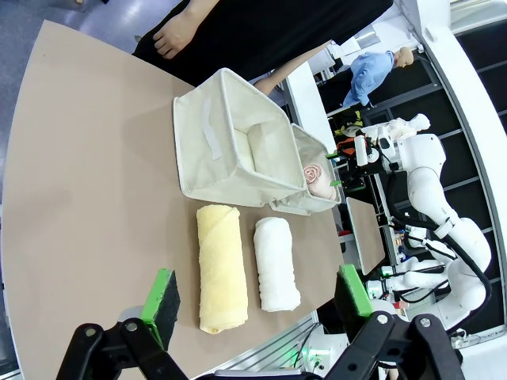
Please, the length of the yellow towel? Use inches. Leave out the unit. 8.3
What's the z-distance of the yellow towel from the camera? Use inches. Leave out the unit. 17.9
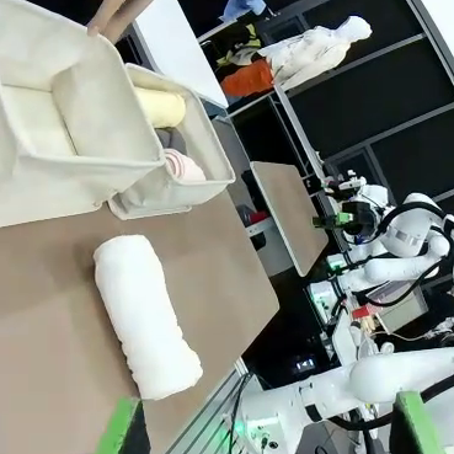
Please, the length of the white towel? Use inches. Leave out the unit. 8.0
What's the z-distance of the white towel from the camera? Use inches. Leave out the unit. 20.4
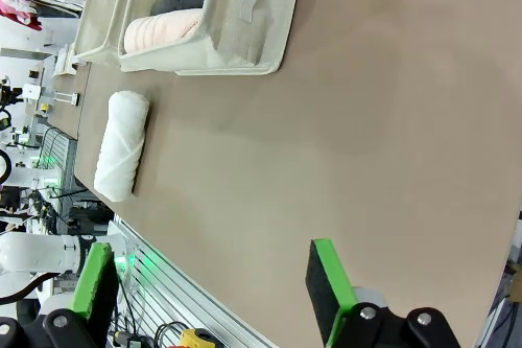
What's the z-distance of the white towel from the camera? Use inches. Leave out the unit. 27.9
